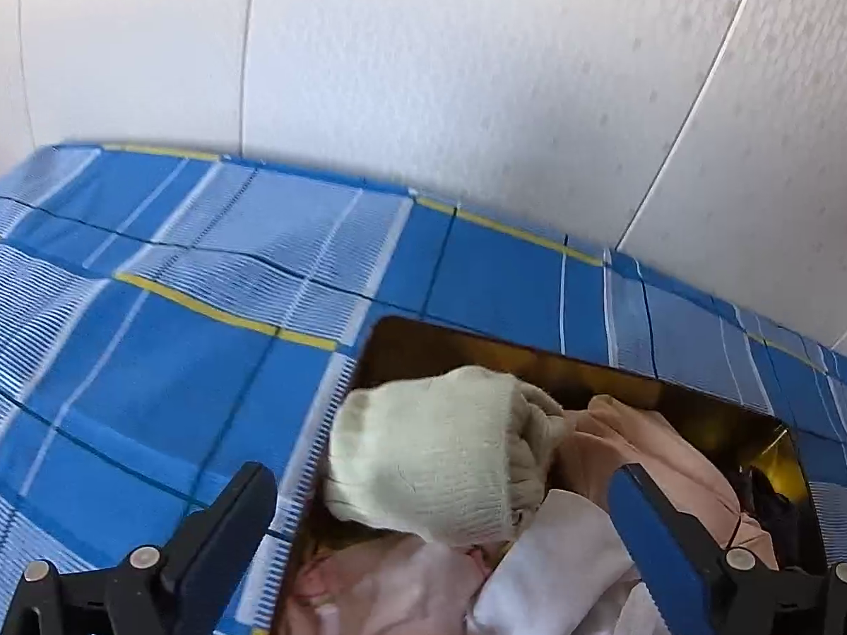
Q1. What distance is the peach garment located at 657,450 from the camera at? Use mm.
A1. 191 mm.

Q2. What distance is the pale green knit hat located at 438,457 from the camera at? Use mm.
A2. 139 mm.

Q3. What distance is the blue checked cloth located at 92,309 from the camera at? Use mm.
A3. 221 mm.

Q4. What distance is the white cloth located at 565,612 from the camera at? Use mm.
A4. 121 mm.

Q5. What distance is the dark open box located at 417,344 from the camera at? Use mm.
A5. 231 mm.

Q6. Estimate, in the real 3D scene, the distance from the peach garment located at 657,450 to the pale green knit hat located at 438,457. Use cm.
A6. 12.1 cm.

